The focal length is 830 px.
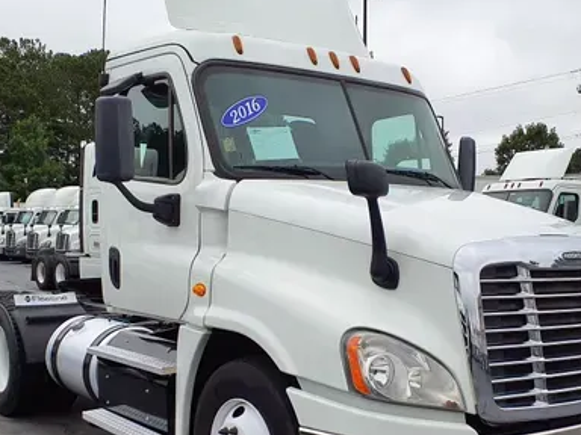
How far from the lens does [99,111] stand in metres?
4.52

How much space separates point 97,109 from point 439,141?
2.30 meters

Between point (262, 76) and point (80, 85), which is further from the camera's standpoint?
point (80, 85)

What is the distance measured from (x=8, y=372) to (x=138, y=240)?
7.92ft

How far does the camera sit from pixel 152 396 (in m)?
4.82

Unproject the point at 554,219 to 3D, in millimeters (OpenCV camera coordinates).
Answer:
(1402, 12, 4406)

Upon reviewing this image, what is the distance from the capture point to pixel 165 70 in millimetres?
5008

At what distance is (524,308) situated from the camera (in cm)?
356

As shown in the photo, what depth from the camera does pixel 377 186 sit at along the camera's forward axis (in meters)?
3.55

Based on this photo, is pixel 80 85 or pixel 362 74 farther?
pixel 80 85

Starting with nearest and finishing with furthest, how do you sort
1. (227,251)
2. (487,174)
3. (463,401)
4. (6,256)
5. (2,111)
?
(463,401), (227,251), (6,256), (487,174), (2,111)

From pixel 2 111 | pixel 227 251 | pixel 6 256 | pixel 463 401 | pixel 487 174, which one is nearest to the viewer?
pixel 463 401

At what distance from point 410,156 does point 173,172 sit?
1.49m

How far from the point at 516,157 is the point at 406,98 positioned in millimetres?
10661

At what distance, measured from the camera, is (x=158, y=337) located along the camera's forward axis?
5.17 meters

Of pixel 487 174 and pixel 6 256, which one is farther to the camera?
pixel 487 174

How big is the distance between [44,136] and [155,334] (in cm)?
5022

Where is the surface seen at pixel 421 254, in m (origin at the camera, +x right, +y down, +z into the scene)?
(0.57, 0.16, 3.63)

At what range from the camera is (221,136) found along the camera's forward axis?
185 inches

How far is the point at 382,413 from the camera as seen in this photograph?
345 cm

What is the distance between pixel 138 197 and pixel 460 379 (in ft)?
8.16

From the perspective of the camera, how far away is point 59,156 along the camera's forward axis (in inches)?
2428

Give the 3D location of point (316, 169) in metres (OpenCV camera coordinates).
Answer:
(0.15, -0.26, 4.70)
